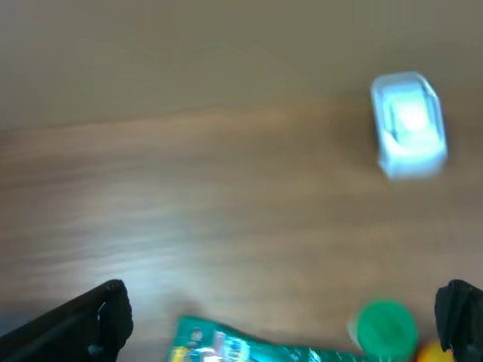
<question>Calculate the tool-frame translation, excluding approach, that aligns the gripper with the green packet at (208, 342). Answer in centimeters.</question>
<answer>Left: 10.6cm, down: 30.8cm.</answer>
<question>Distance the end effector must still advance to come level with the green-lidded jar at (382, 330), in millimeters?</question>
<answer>182mm.</answer>
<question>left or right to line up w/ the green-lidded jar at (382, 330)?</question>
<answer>Right.</answer>
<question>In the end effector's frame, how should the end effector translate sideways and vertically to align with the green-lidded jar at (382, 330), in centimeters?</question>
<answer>Right: 10.5cm, down: 23.6cm.</answer>
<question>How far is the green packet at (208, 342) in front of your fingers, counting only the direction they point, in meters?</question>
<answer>0.221m.</answer>
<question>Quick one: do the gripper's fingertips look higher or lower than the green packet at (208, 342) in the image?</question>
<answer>Higher.</answer>
